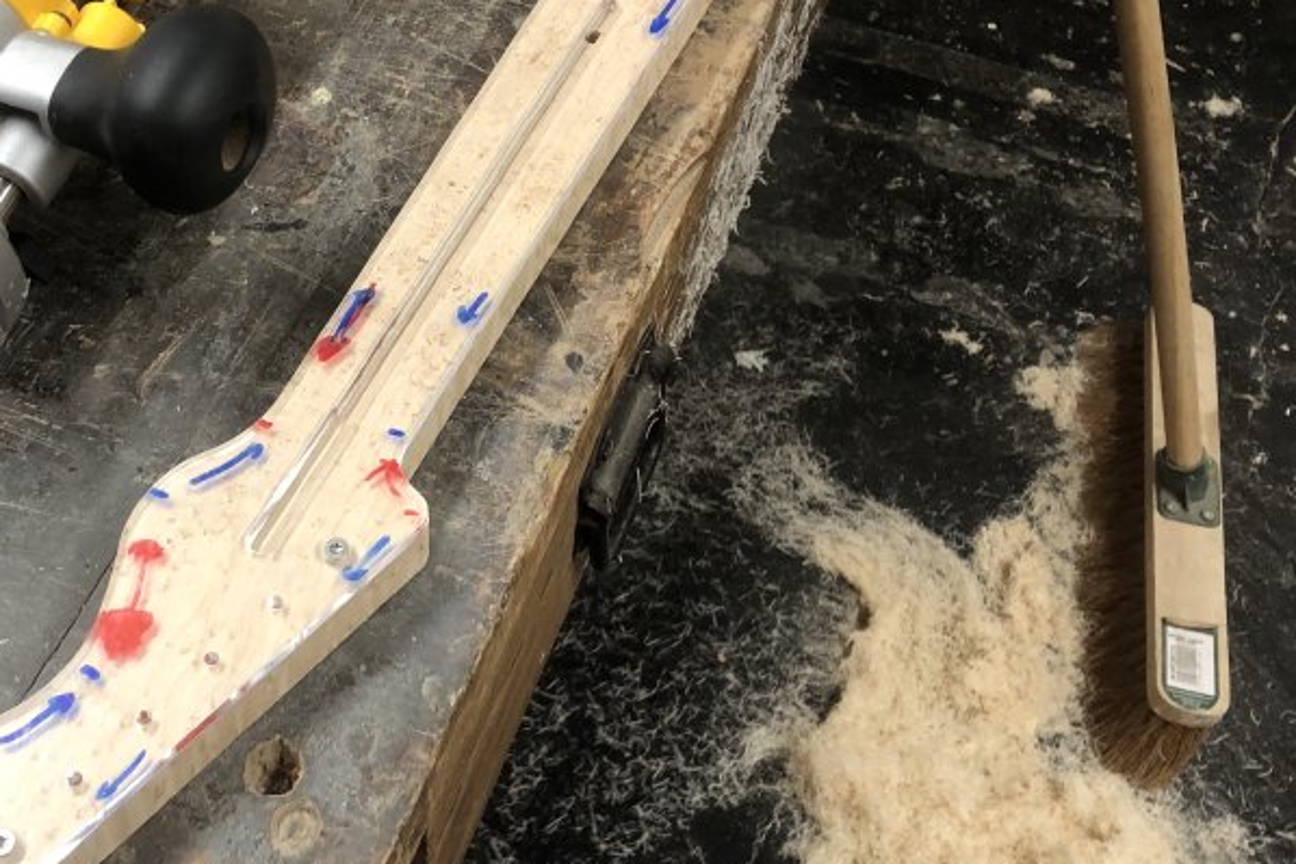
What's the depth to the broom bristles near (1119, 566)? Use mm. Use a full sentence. The range from the camera to the broom bristles near (1119, 566) is 1361 mm.
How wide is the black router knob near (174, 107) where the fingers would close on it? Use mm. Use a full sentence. Side to side, the width of the black router knob near (174, 107) is about 71 mm.
